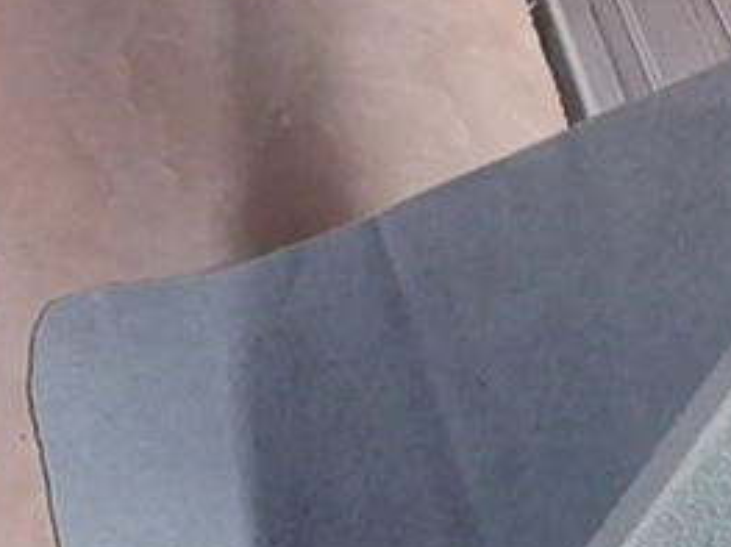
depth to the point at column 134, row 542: 0.117 m
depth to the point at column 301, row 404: 0.134 m
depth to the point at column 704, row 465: 0.085 m
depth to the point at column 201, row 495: 0.123 m
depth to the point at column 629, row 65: 0.195 m
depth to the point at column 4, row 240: 0.133 m
